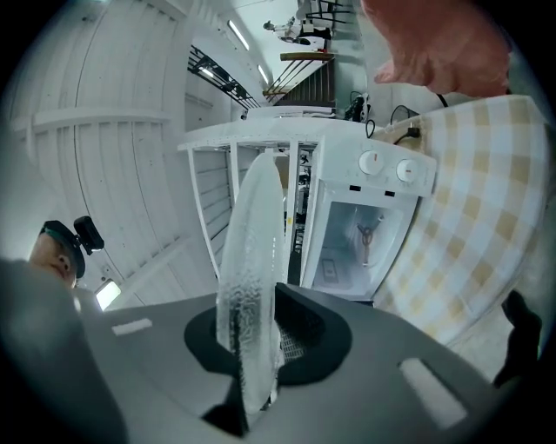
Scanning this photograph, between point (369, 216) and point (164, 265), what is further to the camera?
point (164, 265)

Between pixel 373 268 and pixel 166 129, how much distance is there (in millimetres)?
2491

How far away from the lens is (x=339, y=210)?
0.511m

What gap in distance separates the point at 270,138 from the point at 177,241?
213.1cm

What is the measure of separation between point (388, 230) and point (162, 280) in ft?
8.704

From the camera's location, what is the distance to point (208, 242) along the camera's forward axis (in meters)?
1.291

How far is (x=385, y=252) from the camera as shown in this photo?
0.280m

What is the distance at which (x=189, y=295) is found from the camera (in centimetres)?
218.0

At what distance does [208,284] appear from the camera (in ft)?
9.159

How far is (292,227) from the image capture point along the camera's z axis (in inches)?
40.62

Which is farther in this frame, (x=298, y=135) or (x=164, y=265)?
(x=164, y=265)

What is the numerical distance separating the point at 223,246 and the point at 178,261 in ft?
3.914

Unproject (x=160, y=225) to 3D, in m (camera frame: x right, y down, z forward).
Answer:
(-1.752, 0.057, 1.567)

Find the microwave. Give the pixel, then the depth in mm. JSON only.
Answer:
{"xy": [364, 218], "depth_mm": 435}

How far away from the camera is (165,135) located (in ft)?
4.244

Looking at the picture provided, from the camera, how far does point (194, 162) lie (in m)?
0.933

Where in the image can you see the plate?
(251, 261)

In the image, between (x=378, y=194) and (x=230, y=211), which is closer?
(x=378, y=194)

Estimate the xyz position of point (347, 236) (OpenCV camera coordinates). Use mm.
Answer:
(312, 67, 549)
